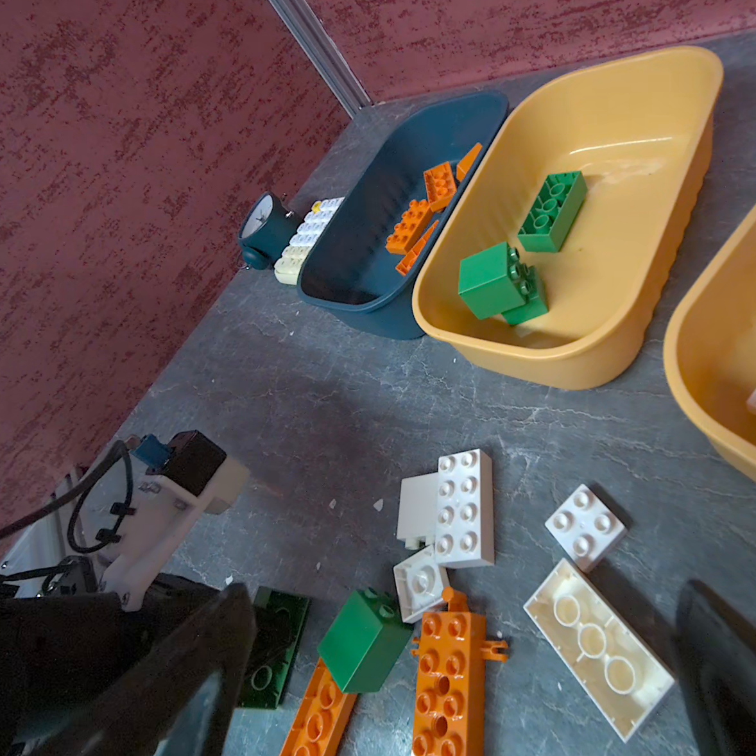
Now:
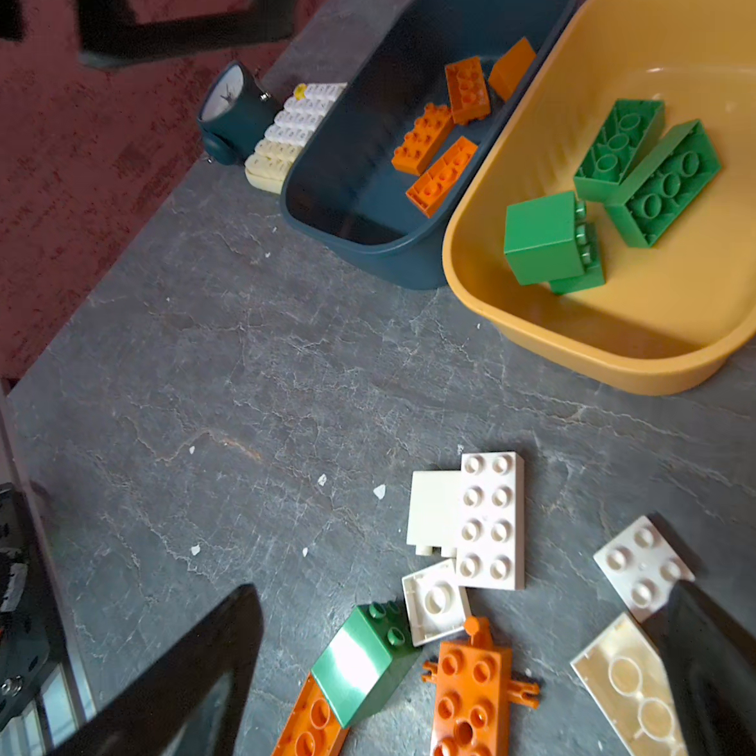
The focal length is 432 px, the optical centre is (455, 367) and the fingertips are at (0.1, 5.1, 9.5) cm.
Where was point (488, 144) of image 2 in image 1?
[446, 217]
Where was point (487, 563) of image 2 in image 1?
[457, 539]
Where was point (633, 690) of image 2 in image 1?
[573, 621]
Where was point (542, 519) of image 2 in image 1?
[507, 504]
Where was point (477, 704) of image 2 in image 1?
[451, 656]
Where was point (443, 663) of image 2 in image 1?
[424, 627]
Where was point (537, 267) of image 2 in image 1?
[487, 302]
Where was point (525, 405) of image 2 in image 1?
[492, 415]
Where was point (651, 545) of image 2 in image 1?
[587, 505]
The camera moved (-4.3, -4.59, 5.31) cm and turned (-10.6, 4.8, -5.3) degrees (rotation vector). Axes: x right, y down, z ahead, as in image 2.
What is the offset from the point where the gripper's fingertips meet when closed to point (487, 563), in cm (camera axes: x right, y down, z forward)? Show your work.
Match in image 1: (457, 539)
Lens distortion: small
Without the rotation = (457, 539) rotated by (10.6, -4.8, 5.3) degrees = (410, 450)
Disparity in y = 450 − 563 = -113 px
Pixels from centre = 450 − 367 = 83 px
Depth = (focal length × move down − pixels from centre × move ahead) ÷ disparity = (432 × (-4.59) − 83 × 5.31) ÷ (-113) = (-1982.88 − 440.73) ÷ (-113) = -2423.61 ÷ (-113) = 21.4 cm
Right of the camera ≈ 1.6 cm
Down from the camera ≈ 9.1 cm
From the fingertips = (right, down, depth) − fingertips = (1.6, 9.1, 21.4) − (0.1, 5.1, 9.5) = (1.5, 4.0, 11.9) cm
Is that point where the fingertips would close? no
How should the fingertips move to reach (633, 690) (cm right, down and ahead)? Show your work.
Match in image 1: (573, 621)
Lens distortion: small
Without the rotation = (573, 621) rotated by (10.6, -4.8, 5.3) degrees = (509, 527)
Disparity in y = 527 − 690 = -163 px
Pixels from centre = 527 − 367 = 160 px
Depth = (focal length × move down − pixels from centre × move ahead) ÷ disparity = (432 × (-4.59) − 160 × 5.31) ÷ (-163) = (-1982.88 − 849.6) ÷ (-163) = -2832.48 ÷ (-163) = 17.4 cm
Right of the camera ≈ 7.2 cm
Down from the camera ≈ 12.2 cm
From the fingertips = (right, down, depth) − fingertips = (7.2, 12.2, 17.4) − (0.1, 5.1, 9.5) = (7.1, 7.1, 7.9) cm
Is that point where the fingertips would close? no
